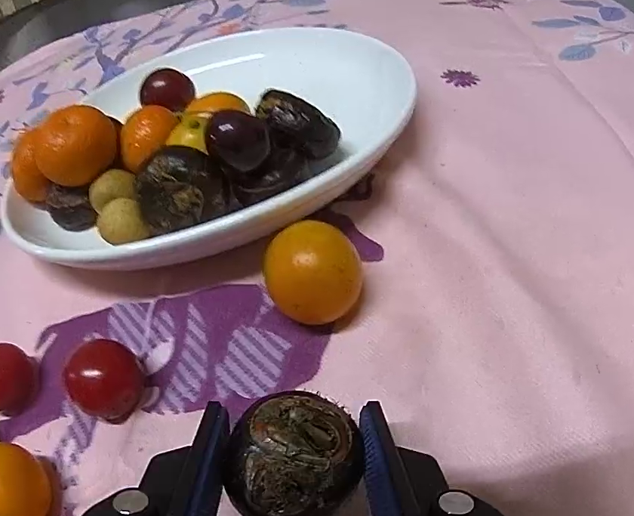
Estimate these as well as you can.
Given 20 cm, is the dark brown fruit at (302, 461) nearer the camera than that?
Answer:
yes
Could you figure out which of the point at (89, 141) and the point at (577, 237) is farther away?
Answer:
point at (89, 141)
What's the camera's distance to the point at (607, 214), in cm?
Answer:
18.2
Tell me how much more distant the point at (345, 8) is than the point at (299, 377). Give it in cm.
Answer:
27.3
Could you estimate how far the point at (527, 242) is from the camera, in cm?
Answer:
18.0
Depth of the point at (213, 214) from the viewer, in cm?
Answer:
19.6
